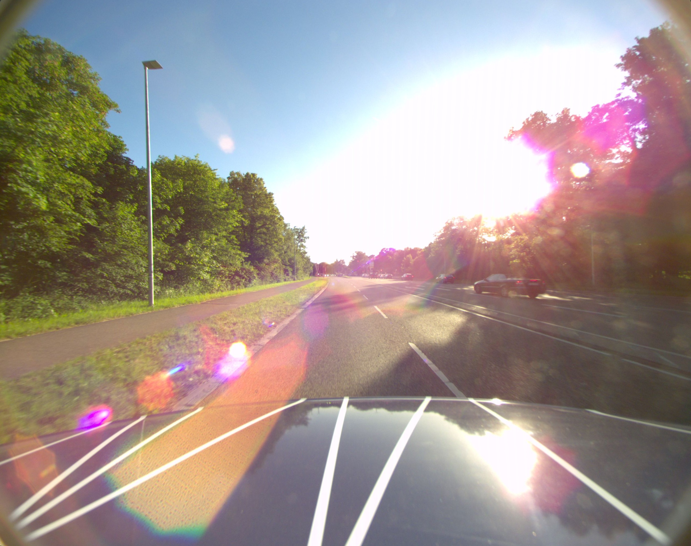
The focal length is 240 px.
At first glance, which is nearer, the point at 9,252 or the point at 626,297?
the point at 9,252

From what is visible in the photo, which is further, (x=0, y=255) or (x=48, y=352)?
(x=0, y=255)

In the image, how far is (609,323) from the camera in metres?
7.12

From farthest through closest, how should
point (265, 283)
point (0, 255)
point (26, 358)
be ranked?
point (265, 283), point (0, 255), point (26, 358)

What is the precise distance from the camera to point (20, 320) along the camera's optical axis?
6967 mm

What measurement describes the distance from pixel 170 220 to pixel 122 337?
40.7 ft

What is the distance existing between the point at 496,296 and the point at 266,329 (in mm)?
13737

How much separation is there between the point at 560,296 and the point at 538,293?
2.59 ft

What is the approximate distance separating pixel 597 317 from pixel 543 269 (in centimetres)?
2628

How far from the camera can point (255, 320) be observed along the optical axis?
894 cm

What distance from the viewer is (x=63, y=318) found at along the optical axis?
304 inches

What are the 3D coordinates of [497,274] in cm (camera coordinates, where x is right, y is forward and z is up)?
(2405, 3875, 25)

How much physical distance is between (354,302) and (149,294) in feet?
33.8

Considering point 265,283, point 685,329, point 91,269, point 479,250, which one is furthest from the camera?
point 479,250

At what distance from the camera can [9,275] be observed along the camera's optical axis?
7.36 meters

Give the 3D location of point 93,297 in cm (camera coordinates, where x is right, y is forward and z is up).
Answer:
(-977, 937, -85)

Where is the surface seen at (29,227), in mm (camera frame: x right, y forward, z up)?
(-10213, 7799, 1561)

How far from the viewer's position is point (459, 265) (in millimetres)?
50856

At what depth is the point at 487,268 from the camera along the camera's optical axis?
40664 millimetres

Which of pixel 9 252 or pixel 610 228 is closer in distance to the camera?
pixel 9 252

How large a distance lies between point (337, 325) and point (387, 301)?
595cm

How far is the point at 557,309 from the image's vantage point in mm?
9576

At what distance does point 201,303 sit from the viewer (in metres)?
13.1
